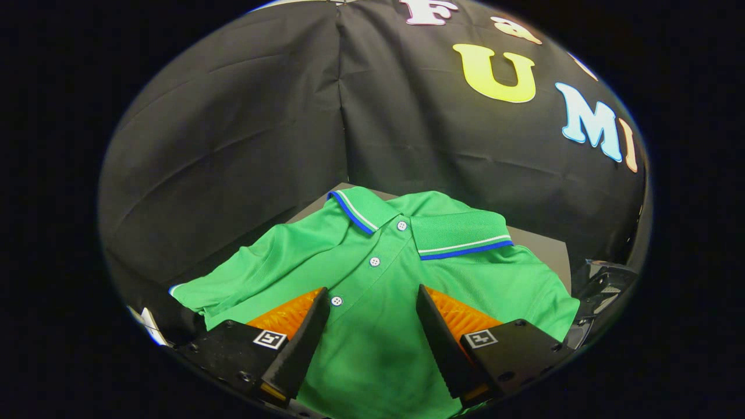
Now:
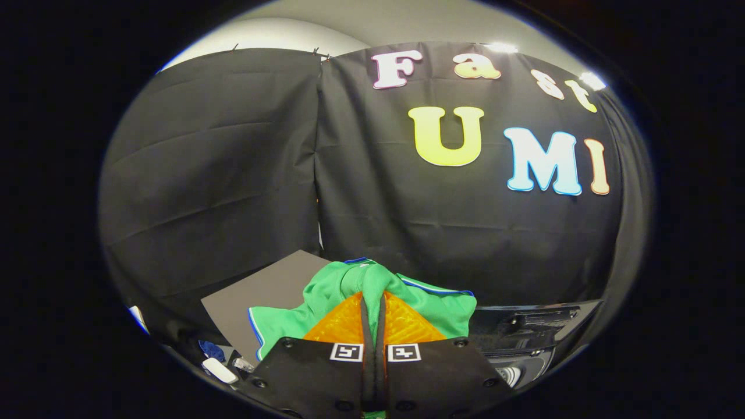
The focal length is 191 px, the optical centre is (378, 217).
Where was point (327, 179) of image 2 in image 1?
[356, 106]
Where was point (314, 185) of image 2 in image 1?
[339, 112]
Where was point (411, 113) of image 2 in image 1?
[456, 47]
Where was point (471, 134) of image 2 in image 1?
[525, 77]
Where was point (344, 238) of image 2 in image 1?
[376, 172]
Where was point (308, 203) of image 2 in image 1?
[334, 135]
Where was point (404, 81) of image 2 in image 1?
[442, 22]
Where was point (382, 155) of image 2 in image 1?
[425, 80]
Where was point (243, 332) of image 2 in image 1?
hidden
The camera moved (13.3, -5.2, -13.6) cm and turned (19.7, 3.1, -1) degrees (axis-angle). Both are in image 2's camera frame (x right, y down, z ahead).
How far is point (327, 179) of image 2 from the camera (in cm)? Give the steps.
In image 1: (356, 106)
Lens distortion: too large to triangulate
Depth: about 91.8 cm
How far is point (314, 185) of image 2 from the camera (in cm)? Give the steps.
In image 1: (339, 112)
Lens distortion: too large to triangulate
Depth: about 91.2 cm
